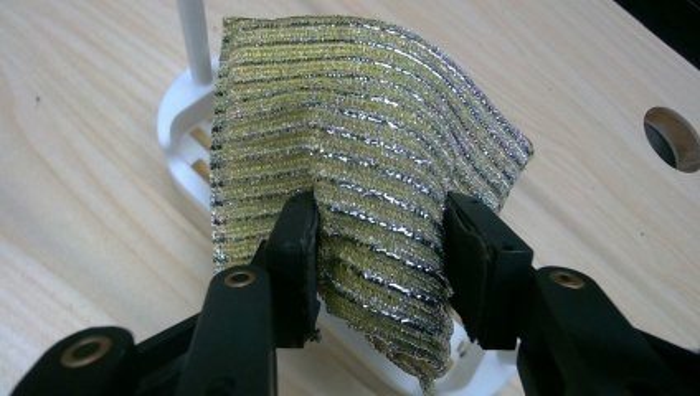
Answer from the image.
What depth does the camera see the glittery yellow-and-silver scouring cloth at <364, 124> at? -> 3.8 inches.
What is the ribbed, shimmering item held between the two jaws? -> A scouring cloth.
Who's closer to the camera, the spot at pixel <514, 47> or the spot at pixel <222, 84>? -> The spot at pixel <222, 84>.
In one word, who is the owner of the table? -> Indeterminable.
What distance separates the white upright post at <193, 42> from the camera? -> 4.7 inches.
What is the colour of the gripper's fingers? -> Black.
